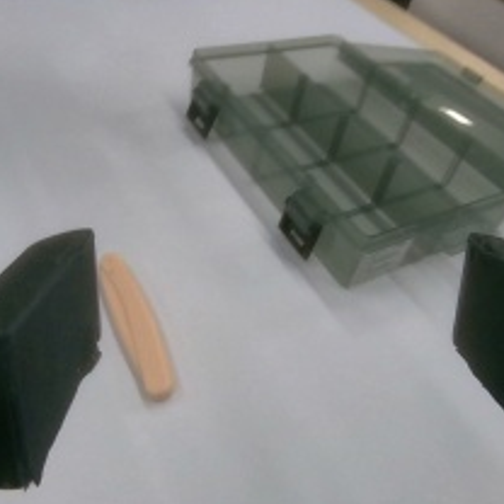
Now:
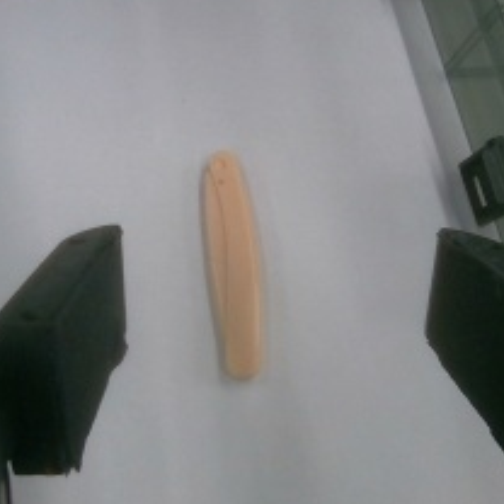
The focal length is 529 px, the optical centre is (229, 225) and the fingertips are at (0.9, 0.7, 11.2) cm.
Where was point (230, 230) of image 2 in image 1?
[127, 301]
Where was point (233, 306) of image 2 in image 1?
[141, 347]
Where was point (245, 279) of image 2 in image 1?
[147, 329]
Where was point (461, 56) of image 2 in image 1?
[257, 167]
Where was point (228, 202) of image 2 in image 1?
[120, 283]
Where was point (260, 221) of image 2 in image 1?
[148, 294]
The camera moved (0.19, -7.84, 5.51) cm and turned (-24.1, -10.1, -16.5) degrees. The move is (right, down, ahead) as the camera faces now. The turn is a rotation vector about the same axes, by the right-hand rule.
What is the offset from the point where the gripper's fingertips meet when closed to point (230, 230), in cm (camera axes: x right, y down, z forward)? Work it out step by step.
Match in image 1: (127, 301)
Lens distortion: small
With the camera's turn undone = (127, 301) rotated by (24.1, 10.1, 16.5) degrees = (235, 58)
Shift in y = 58 − 230 = -172 px
Pixels from centre = 58 − 225 = -167 px
Depth = (focal length × move down − pixels from centre × move ahead) ÷ shift = (529 × (-7.84) − (-167) × 5.51) ÷ (-172) = (-4147.36 − (-920.17)) ÷ (-172) = -3227.19 ÷ (-172) = 18.8 cm
Right of the camera = (x − centre x) × depth ÷ focal length = (230 − 229) × 18.8 ÷ 529 = 0.0 cm
Down from the camera = (y − centre y) × depth ÷ focal length = (230 − 225) × 18.8 ÷ 529 = 0.2 cm
Offset = (right, down, depth) − fingertips = (0.0, 0.2, 18.8) − (0.9, 0.7, 11.2) = (-0.9, -0.5, 7.6) cm
Between the fingers? no
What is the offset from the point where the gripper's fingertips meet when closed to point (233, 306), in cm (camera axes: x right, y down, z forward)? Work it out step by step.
Match in image 1: (141, 347)
Lens distortion: small
With the camera's turn undone = (141, 347) rotated by (24.1, 10.1, 16.5) degrees = (237, 107)
Shift in y = 107 − 306 = -199 px
Pixels from centre = 107 − 225 = -118 px
Depth = (focal length × move down − pixels from centre × move ahead) ÷ shift = (529 × (-7.84) − (-118) × 5.51) ÷ (-199) = (-4147.36 − (-650.18)) ÷ (-199) = -3497.18 ÷ (-199) = 17.6 cm
Right of the camera = (x − centre x) × depth ÷ focal length = (233 − 229) × 17.6 ÷ 529 = 0.1 cm
Down from the camera = (y − centre y) × depth ÷ focal length = (306 − 225) × 17.6 ÷ 529 = 2.7 cm
Offset = (right, down, depth) − fingertips = (0.1, 2.7, 17.6) − (0.9, 0.7, 11.2) = (-0.8, 2.0, 6.4) cm
Between the fingers? no
